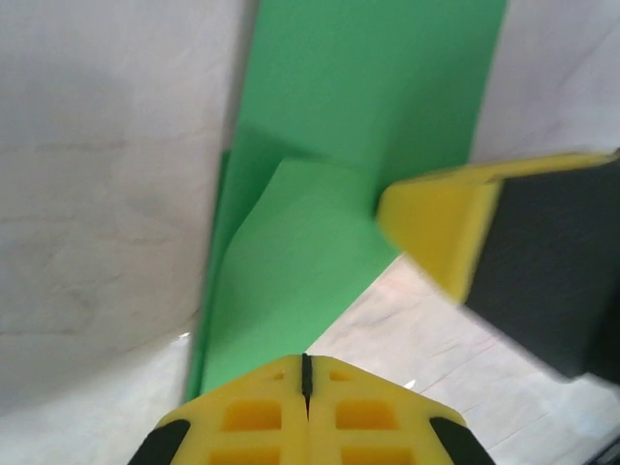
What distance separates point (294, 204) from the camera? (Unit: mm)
112 mm from the camera.
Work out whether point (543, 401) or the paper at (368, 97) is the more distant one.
My answer is point (543, 401).
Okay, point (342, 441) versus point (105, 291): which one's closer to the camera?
Point (342, 441) is the nearer one.
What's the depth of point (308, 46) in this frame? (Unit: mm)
Estimated at 102 mm.
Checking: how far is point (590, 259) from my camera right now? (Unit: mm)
89 mm, roughly.
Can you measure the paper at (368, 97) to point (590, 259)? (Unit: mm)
73 mm or so.
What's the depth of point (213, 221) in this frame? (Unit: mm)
Approximately 100 mm.
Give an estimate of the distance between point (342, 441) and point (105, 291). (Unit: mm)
That's roughly 64 mm.
